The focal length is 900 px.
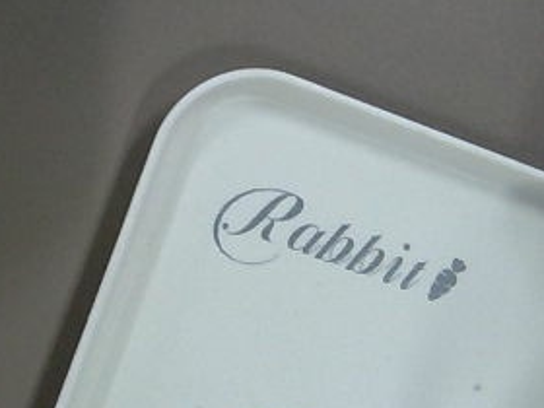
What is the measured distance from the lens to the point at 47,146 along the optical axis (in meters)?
0.283

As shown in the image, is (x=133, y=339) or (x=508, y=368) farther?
(x=508, y=368)

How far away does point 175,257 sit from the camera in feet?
0.967

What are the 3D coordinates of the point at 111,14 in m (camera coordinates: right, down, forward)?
(-0.051, -0.061, 0.285)

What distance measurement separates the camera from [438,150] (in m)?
0.307

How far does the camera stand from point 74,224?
287mm

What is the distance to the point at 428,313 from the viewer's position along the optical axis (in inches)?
12.46

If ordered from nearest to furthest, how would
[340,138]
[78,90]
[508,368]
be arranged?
[78,90] < [340,138] < [508,368]

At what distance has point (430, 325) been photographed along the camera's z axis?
0.317 meters

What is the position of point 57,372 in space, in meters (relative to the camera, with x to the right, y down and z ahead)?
(-0.069, 0.054, 0.290)

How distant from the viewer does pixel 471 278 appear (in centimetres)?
31.9

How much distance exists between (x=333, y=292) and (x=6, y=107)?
0.123 m

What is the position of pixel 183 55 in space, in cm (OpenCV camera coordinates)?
(-2.9, -4.8, 29.1)

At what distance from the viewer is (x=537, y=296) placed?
0.325m

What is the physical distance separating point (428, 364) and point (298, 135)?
0.091 metres

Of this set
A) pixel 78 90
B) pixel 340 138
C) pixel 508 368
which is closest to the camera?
pixel 78 90

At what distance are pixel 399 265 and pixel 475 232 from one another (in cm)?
2.9

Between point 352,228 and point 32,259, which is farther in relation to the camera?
point 352,228

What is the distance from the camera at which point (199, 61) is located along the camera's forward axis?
0.292m

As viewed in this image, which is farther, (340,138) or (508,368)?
(508,368)

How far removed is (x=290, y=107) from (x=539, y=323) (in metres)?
0.117

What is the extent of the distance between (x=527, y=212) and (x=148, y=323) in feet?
0.446

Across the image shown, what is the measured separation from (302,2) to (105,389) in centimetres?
14.2
